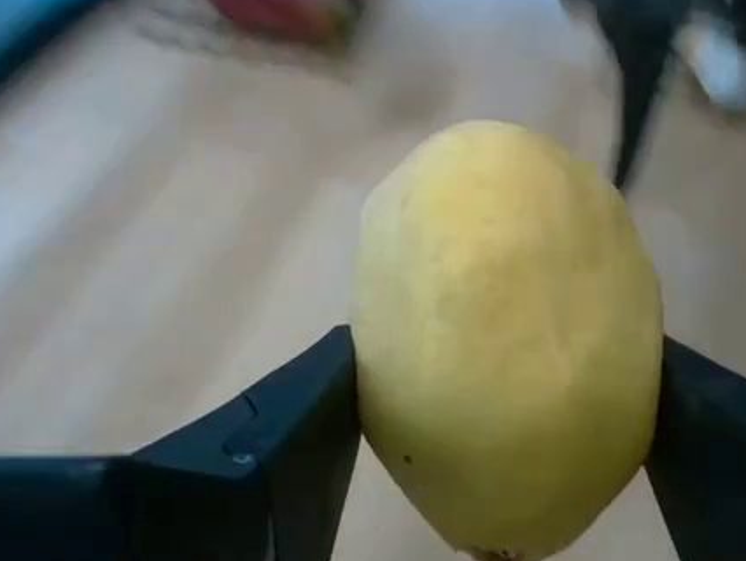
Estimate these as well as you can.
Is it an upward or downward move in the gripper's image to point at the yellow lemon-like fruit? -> Up
